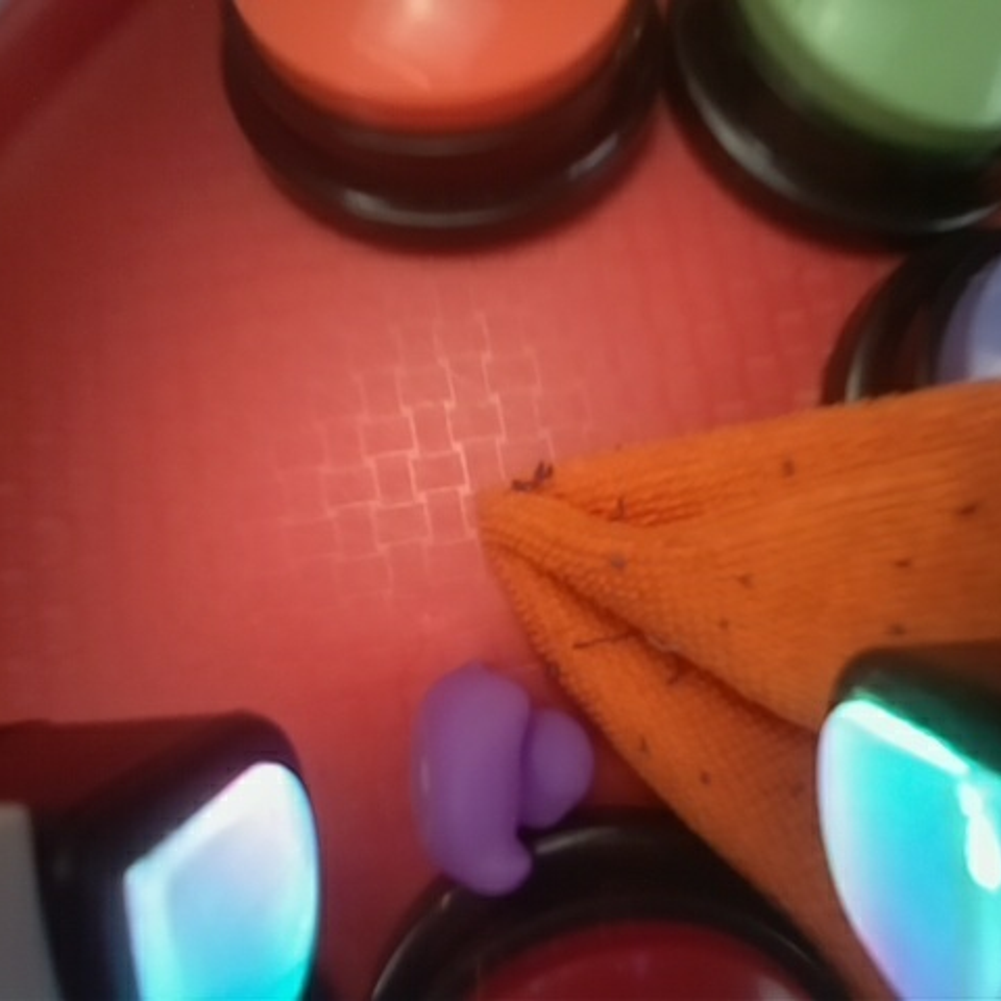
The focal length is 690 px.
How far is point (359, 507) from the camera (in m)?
0.12
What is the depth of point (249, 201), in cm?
13.1
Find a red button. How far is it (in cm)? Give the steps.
Location: (391, 63)
Opposite edges: (272, 65), (597, 65)
Span in the image = 597 - 272 = 325 px
True span ~ 5.1 cm
Depth = focal length * true span / span in the image = 690 * 5.1 / 325 = 10.8 cm
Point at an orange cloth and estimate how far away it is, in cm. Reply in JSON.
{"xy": [697, 582], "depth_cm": 9.8}
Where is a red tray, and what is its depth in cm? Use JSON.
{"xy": [228, 416], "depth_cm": 12.5}
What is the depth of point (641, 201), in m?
0.14
